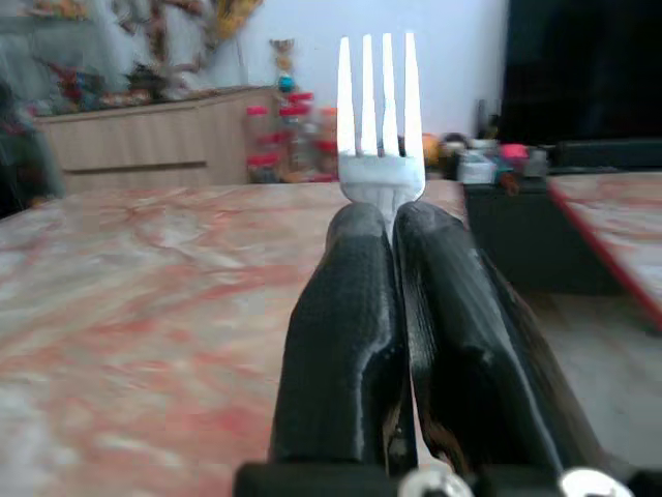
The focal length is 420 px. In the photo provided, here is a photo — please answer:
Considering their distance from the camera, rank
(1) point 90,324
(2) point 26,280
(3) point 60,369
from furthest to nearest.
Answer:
(2) point 26,280
(1) point 90,324
(3) point 60,369

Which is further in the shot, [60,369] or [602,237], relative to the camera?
[602,237]

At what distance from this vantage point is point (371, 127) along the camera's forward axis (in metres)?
0.120

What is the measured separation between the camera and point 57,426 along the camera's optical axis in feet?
0.977

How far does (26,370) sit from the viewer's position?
1.190 ft

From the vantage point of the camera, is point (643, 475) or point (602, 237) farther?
point (602, 237)

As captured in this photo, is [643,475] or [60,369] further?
[60,369]

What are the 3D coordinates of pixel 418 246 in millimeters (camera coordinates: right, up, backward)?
(15, -1, -74)

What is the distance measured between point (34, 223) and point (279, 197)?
0.500 m

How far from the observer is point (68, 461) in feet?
0.879

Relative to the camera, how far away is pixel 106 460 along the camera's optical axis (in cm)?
26.6

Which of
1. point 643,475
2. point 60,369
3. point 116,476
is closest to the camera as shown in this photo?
point 643,475

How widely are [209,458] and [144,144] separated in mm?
1174

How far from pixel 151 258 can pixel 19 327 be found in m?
0.169

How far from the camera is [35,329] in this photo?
0.424 meters

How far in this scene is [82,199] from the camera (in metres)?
0.948

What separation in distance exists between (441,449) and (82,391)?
1.124 ft

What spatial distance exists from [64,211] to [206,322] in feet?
2.177

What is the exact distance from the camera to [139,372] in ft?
1.129

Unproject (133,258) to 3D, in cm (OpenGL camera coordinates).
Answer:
(-26.7, -2.2, -57.2)

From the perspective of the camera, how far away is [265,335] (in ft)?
1.229

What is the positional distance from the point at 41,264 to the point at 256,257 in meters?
0.316

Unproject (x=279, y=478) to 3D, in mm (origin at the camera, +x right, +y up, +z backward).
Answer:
(-7, -32, -56)
